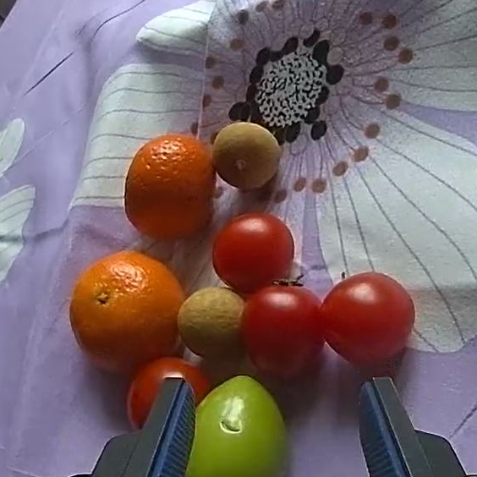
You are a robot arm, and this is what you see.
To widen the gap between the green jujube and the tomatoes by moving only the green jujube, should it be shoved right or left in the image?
Left
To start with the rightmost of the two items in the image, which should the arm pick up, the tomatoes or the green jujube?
The tomatoes
